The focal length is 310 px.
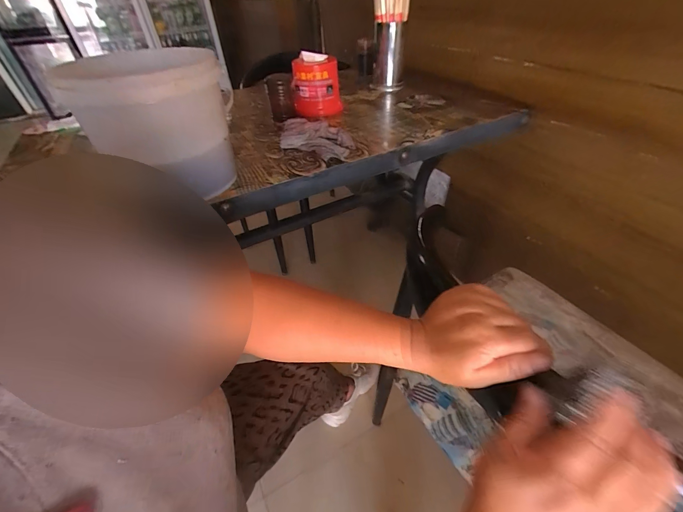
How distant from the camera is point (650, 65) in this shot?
786mm

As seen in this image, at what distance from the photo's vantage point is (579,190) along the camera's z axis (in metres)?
0.87

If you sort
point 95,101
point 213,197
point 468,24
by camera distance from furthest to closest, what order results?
point 468,24, point 213,197, point 95,101

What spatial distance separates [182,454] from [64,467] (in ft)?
0.22

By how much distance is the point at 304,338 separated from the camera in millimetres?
305

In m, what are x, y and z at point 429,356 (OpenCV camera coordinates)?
(0.076, 0.088, 0.270)

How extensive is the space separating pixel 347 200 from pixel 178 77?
0.85 m

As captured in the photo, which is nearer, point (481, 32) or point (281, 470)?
point (281, 470)

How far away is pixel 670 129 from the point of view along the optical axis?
0.70m

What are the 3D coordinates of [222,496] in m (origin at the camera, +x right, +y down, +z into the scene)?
(-0.088, 0.179, 0.230)

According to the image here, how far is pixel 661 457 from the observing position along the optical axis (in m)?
0.20

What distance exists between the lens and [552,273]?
1005 mm

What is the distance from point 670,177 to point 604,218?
158 mm

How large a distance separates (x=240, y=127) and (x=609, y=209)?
1.00 m

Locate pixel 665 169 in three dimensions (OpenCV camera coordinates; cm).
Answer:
(74.3, -19.9, 71.1)

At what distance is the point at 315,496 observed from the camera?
0.84 meters

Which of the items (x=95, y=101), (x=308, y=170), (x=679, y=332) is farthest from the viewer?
(x=679, y=332)

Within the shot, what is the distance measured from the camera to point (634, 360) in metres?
0.60

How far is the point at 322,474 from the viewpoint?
0.88 m

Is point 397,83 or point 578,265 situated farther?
point 397,83

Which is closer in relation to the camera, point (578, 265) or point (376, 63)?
point (578, 265)

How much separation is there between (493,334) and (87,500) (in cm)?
27.6

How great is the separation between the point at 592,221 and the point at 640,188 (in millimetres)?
134
